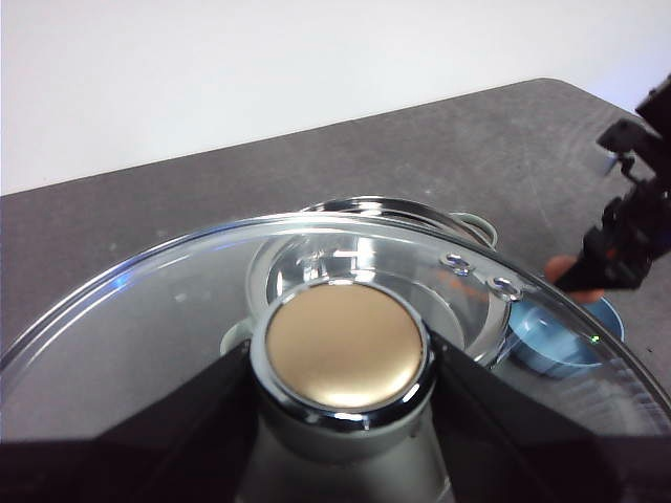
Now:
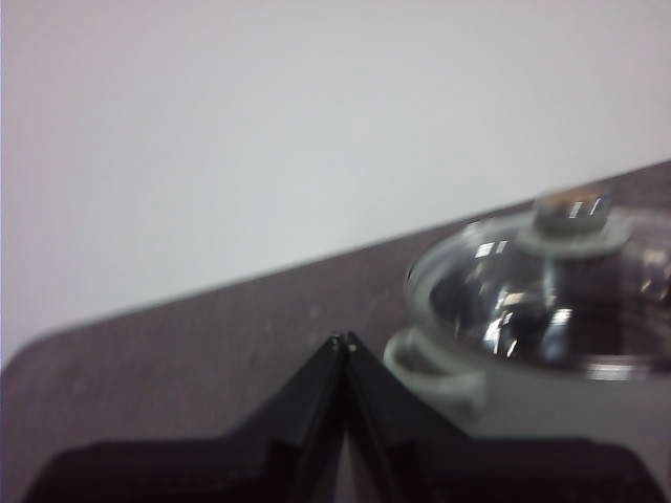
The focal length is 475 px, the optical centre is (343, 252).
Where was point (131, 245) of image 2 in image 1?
out of view
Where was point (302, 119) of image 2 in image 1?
[145, 20]
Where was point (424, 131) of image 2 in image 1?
[282, 45]
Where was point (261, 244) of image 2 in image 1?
[102, 152]
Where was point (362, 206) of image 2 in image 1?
[215, 118]
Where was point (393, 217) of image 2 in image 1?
[247, 130]
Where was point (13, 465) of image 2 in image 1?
out of view
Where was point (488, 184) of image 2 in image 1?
[341, 103]
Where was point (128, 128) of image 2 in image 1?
out of view
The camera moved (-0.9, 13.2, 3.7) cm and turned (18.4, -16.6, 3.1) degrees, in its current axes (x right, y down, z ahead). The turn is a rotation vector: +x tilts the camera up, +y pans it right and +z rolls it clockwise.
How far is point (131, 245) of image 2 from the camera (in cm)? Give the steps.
Match in image 1: out of view, so can't triangulate
Depth ≈ 75.2 cm
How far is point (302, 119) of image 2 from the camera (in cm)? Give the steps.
Match in image 1: (145, 20)
Lens distortion: small
With the camera's turn undone = (145, 20) rotated by (-18.4, 16.6, -3.1) degrees = (297, 204)
Parallax in y = 204 − 119 = 85 px
Pixels from centre = 204 − 252 = -48 px
Depth = (focal length × move down − pixels from centre × move ahead) / parallax = (475 × 13.2 − (-48) × 3.7) / 85 = (6270 − (-177.6)) / 85 = 6447.6 / 85 = 75.9 cm
